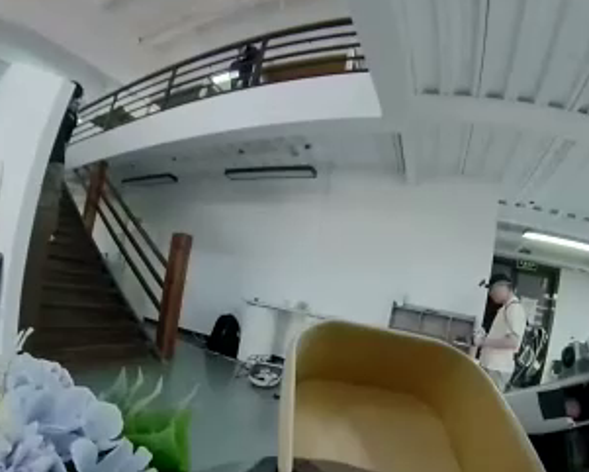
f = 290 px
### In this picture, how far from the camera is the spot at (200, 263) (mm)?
4298

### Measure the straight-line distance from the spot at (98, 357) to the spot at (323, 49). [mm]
3590

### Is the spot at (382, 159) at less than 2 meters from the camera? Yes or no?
No

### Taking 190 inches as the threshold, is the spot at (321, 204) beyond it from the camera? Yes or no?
No

